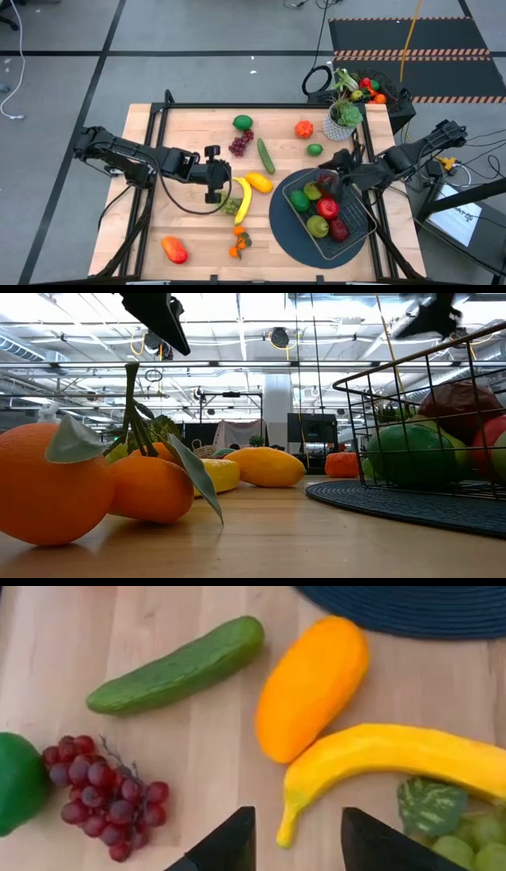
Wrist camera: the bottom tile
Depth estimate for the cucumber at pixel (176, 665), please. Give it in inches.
That's 12 in.
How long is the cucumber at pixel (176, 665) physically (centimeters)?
That's around 15 cm.
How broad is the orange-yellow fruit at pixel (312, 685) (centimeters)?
6 cm, roughly.
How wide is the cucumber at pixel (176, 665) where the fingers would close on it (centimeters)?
Close to 4 cm.
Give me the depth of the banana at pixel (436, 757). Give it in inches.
10 in from the camera.
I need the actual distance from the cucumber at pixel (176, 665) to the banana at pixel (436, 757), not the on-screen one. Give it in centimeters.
About 20 cm.
